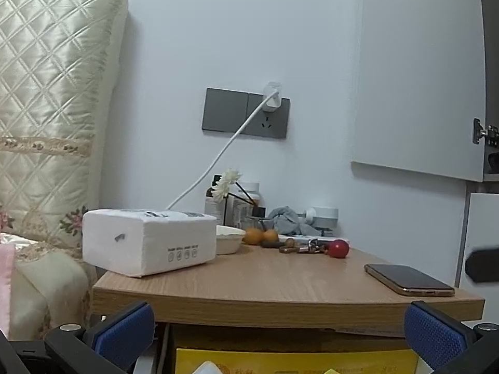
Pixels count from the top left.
Input: If the yellow box at [282, 360] is your reference, is the white tissue pack up or down in this image?
Output: Up
Input: Left or right: which way does the gold phone travel to reach the yellow box at [282, 360] in this shot?
Output: Left
Input: The yellow box at [282, 360] is the destination. Which way should the white tissue pack be pushed: left or right?
Output: Right
